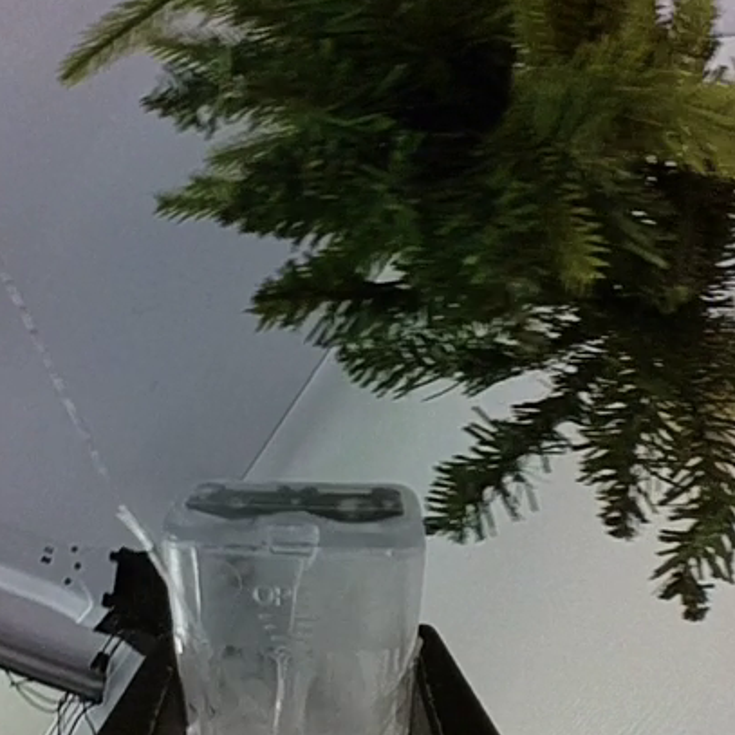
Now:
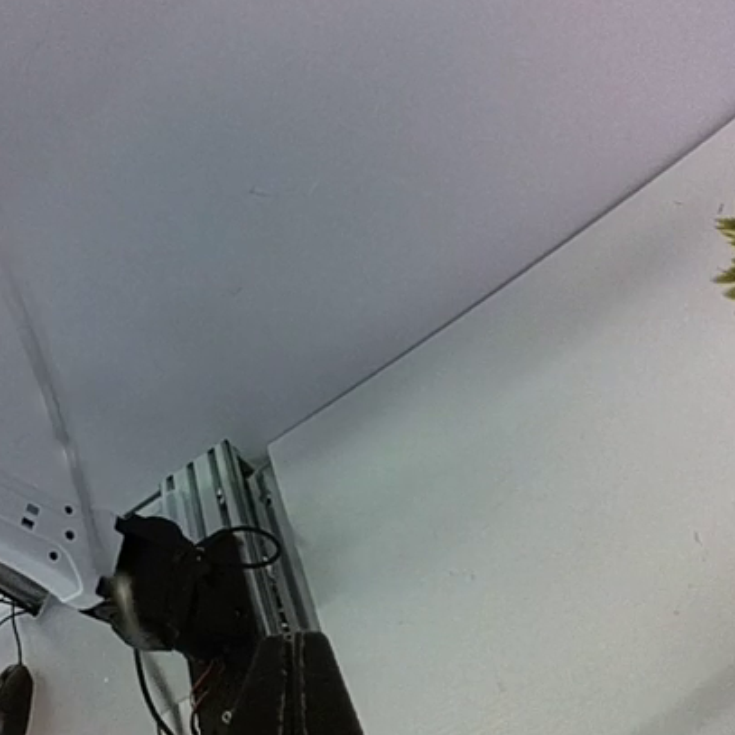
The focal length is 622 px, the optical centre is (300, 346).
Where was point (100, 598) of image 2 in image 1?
[106, 609]
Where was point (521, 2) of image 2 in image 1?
hidden
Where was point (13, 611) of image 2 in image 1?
[84, 706]
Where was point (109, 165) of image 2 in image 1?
[34, 324]
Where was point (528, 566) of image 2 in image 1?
[407, 485]
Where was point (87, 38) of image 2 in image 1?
out of view
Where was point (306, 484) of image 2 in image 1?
hidden
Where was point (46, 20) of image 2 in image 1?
out of view
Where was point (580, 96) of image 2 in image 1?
hidden
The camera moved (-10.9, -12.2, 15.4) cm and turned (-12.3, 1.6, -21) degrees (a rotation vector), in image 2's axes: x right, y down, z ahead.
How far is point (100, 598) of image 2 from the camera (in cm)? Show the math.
Same point in image 1: (106, 609)
Lens distortion: too large to triangulate
Depth ≈ 38.0 cm
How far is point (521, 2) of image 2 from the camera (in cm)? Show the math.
Same point in image 1: hidden, so can't triangulate
Depth ≈ 44.1 cm
